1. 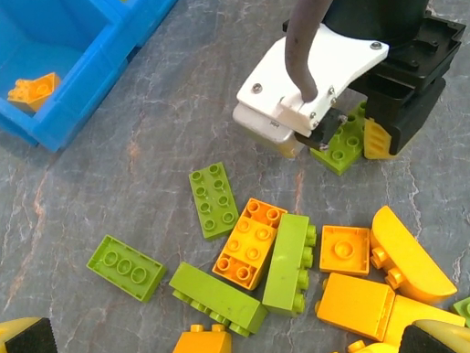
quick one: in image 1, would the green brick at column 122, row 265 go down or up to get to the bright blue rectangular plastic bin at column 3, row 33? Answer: up
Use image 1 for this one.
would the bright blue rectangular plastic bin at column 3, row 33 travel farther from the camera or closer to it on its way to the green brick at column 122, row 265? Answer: closer
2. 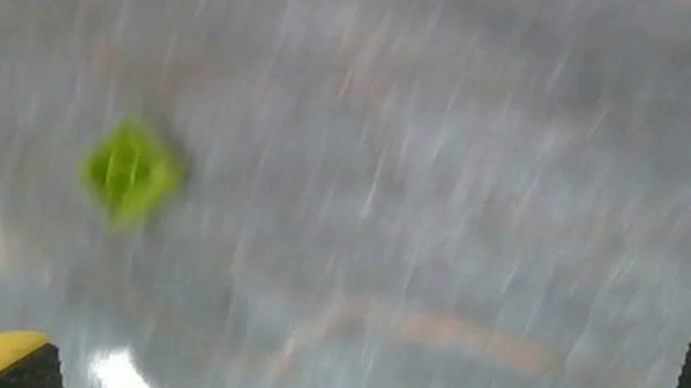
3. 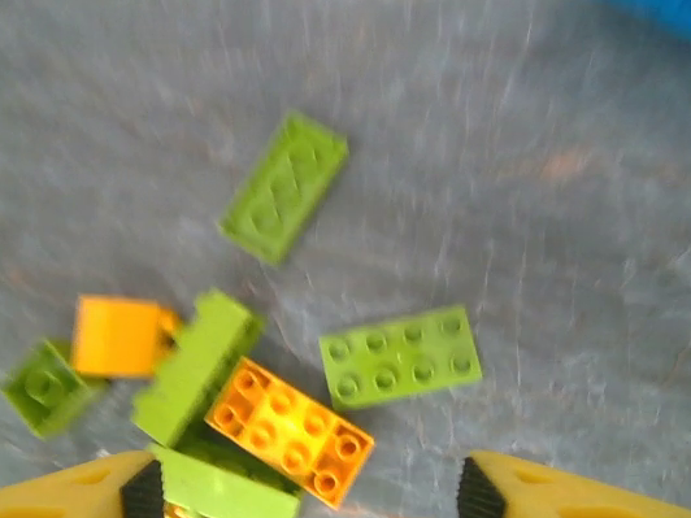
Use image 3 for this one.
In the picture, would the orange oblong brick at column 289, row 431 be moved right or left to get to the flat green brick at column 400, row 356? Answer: right
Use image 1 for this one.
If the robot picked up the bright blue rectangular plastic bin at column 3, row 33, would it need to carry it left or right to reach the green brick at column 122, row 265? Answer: right
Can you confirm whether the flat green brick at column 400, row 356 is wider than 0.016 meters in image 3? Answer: yes
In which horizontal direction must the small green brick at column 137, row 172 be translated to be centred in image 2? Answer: right
